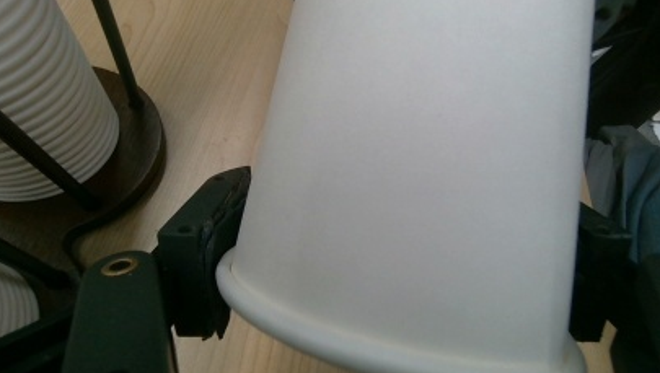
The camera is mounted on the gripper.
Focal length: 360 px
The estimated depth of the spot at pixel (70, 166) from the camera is 6.6 inches.
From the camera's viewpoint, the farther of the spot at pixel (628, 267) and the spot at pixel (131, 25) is the spot at pixel (131, 25).
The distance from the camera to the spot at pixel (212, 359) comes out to 6.5 inches.
